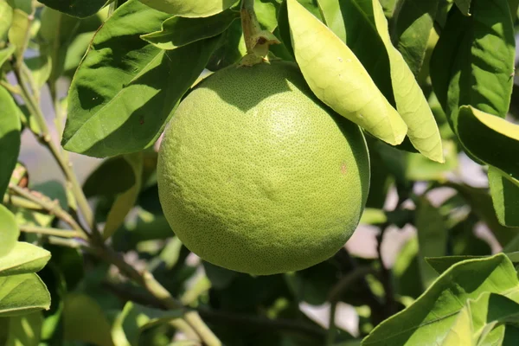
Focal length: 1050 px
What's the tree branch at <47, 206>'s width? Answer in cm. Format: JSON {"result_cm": 0.8}
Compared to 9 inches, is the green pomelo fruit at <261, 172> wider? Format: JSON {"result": false}
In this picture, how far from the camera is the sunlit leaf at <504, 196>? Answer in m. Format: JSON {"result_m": 0.646}
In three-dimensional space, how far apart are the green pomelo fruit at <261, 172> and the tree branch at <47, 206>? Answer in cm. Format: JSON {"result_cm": 26.8}
